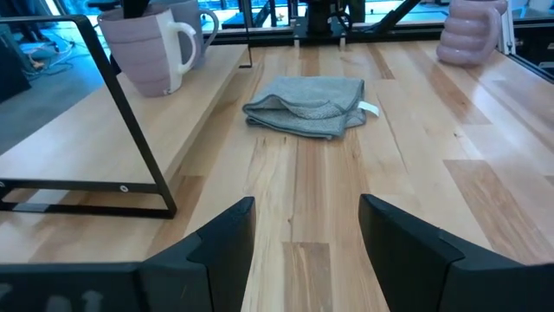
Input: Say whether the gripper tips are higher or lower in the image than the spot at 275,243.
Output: higher
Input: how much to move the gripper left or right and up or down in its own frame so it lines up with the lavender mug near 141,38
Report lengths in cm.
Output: left by 17.4 centimeters; up by 7.7 centimeters
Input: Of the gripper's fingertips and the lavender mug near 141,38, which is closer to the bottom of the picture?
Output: the gripper's fingertips
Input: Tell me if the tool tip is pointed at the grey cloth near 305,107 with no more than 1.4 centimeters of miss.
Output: no
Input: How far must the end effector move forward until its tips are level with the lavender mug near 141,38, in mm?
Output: 259 millimeters
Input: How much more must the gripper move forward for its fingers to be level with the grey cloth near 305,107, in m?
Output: 0.293 meters
